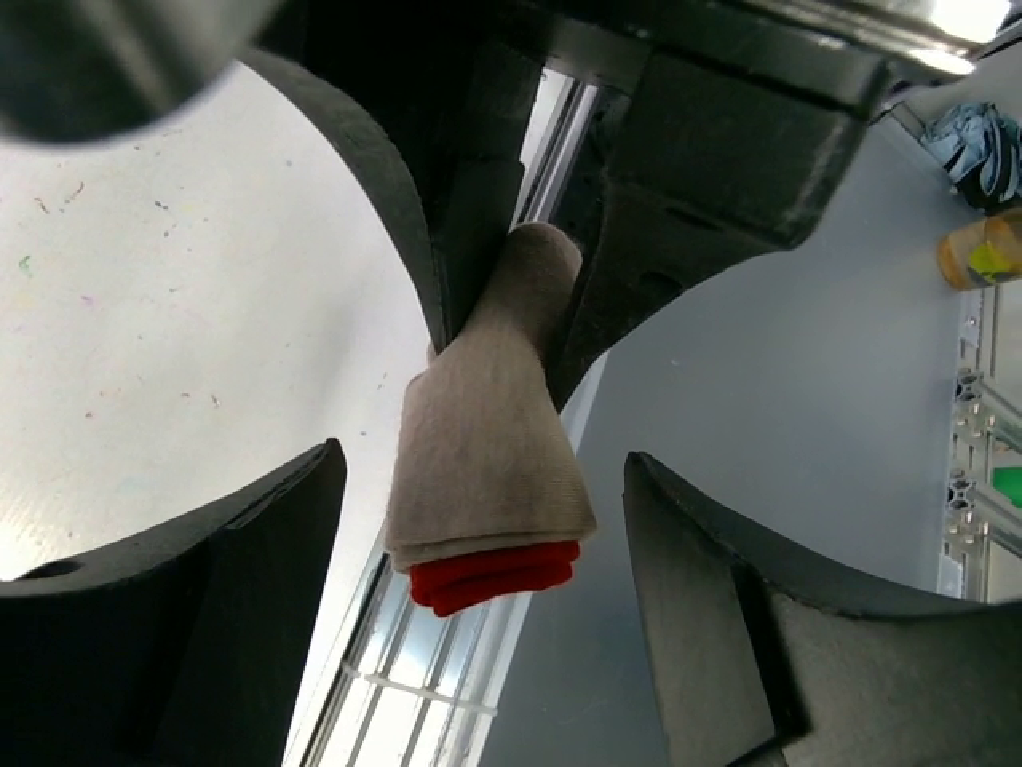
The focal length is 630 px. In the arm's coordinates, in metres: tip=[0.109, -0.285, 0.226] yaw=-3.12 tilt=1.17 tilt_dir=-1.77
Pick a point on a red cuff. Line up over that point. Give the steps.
Red cuff: at (452, 584)
Where the gripper would land: (483, 461)
Offset right in the image ~ -0.013 m
Offset up in the image ~ -0.027 m
Image right, in the arm's axes = (cos(yaw), sin(yaw)) = (cos(-3.12), sin(-3.12)) = (-1.000, -0.022)
Image up, in the arm's axes = (-sin(yaw), cos(yaw)) = (0.022, -1.000)
Move = offset right * image right + offset up * image up = -0.013 * (-1.000, -0.022) + (-0.027) * (0.022, -1.000) = (0.012, 0.027) m
Goal = tip + move = (0.109, -0.285) + (0.012, 0.027) = (0.121, -0.258) m
Length of the move = sqrt(0.012**2 + 0.027**2) = 0.030 m
Lined up already (within 0.02 m)? 0.030 >= 0.02, so no
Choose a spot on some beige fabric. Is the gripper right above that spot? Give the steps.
Beige fabric: at (487, 478)
Where the gripper would land: (483, 461)
Offset right in the image ~ -0.008 m
Offset up in the image ~ -0.006 m
Image right, in the arm's axes = (cos(yaw), sin(yaw)) = (cos(-3.12), sin(-3.12)) = (-1.000, -0.022)
Image up, in the arm's axes = (-sin(yaw), cos(yaw)) = (0.022, -1.000)
Move = offset right * image right + offset up * image up = -0.008 * (-1.000, -0.022) + (-0.006) * (0.022, -1.000) = (0.008, 0.006) m
Goal = tip + move = (0.109, -0.285) + (0.008, 0.006) = (0.117, -0.279) m
Length of the move = sqrt(0.008**2 + 0.006**2) = 0.010 m
Lined up (within 0.02 m)? 0.010 < 0.02, so yes
